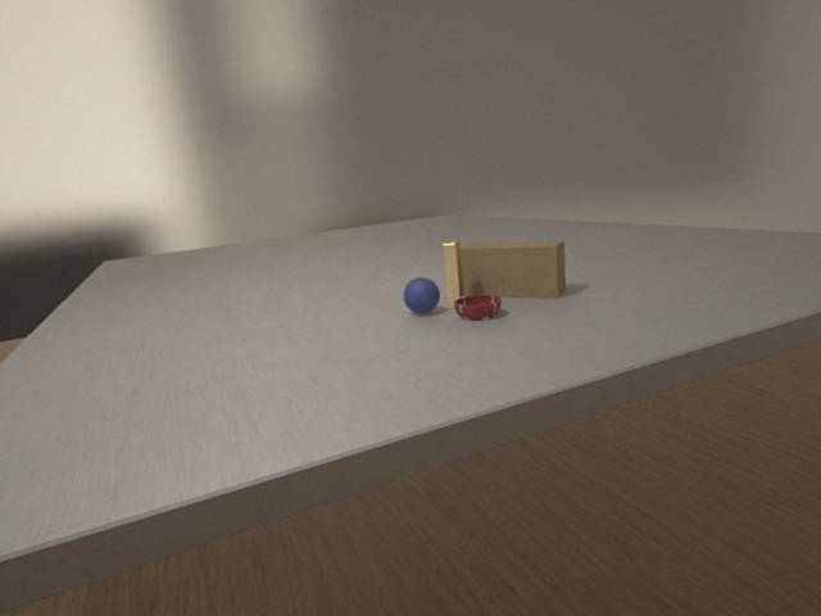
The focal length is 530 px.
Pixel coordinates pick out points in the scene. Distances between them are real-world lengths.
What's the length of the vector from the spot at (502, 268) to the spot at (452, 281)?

0.074 m

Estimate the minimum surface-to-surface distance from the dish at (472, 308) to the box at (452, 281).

0.015 m

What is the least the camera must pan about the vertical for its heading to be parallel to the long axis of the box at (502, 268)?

60 deg

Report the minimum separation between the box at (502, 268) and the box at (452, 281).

0.029 m

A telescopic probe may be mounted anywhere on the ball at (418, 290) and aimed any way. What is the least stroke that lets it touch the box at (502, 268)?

0.064 m

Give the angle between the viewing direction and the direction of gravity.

76 deg

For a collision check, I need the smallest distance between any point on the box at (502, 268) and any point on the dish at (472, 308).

0.059 m

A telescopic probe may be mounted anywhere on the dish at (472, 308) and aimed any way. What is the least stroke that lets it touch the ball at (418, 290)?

0.022 m

